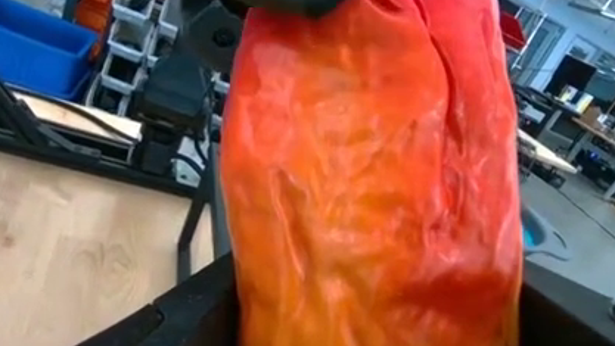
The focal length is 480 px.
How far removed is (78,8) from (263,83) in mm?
2762

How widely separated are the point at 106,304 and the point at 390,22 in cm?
44.3

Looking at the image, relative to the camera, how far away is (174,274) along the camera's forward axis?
516 millimetres

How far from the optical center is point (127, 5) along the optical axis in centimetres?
209.9

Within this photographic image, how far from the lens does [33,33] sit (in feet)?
7.16

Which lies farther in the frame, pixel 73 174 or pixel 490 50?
pixel 73 174

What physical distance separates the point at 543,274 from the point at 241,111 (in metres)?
0.06

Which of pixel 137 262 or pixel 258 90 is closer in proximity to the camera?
pixel 258 90

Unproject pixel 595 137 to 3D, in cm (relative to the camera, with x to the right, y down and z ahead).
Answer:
(342.4, -42.1, 558.6)

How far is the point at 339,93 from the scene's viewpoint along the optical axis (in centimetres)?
7.4

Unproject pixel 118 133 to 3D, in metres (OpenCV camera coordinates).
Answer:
(-0.275, -0.058, 0.697)

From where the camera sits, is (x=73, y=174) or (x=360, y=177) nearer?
(x=360, y=177)

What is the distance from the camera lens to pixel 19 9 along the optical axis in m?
2.13

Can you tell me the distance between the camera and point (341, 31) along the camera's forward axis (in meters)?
0.08

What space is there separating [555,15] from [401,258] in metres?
5.99

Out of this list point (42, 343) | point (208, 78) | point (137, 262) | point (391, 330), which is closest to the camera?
point (391, 330)

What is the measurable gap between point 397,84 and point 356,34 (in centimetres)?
1.1

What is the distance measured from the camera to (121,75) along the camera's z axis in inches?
89.53

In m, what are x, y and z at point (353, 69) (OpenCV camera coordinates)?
(0.007, -0.016, 0.075)

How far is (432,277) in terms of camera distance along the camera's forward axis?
7.0cm

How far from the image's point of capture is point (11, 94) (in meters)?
0.55

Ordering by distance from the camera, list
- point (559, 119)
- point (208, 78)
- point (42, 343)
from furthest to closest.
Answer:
1. point (559, 119)
2. point (208, 78)
3. point (42, 343)

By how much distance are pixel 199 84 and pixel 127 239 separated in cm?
19.7
